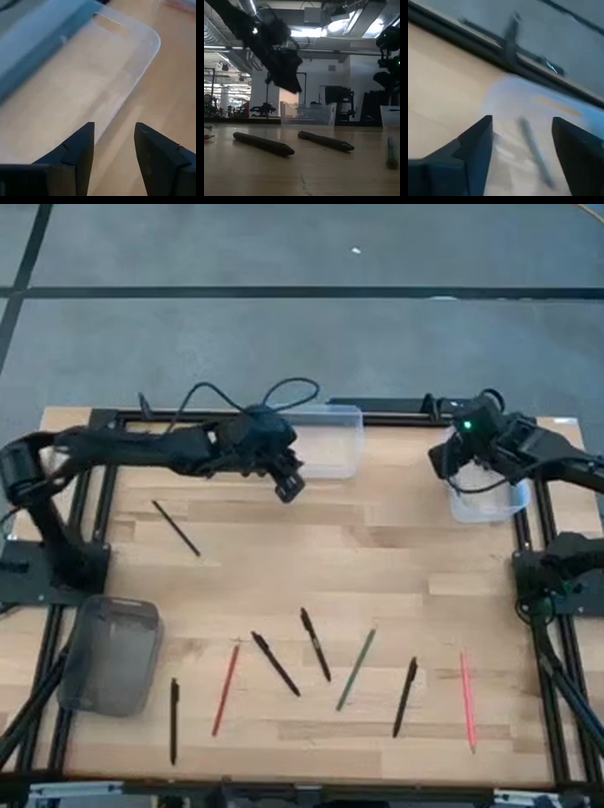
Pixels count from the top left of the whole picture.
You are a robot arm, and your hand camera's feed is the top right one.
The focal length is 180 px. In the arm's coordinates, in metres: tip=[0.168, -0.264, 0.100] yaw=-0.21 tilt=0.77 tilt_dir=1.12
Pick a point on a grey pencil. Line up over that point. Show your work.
Grey pencil: pixel (534, 152)
Going straight down, the gripper lands at: (490, 148)
Error right in the picture ≈ 0.058 m
Error up in the picture ≈ -0.003 m
Picture right, in the arm's axes = (cos(yaw), sin(yaw)) = (cos(-0.21), sin(-0.21)) = (0.978, -0.208)
Picture up, in the arm's axes = (-sin(yaw), cos(yaw)) = (0.208, 0.978)
Move = error right × picture right + error up × picture up = 0.058 × (0.978, -0.208) + (-0.003) × (0.208, 0.978) = (0.056, -0.015) m
Goal = tip + move = (0.168, -0.264) + (0.056, -0.015) = (0.224, -0.279) m
Length of the move = √(0.056² + (-0.015)²) = 0.058 m
Lined up before moving (within 0.02 m)? 0.058 ≥ 0.02, so no
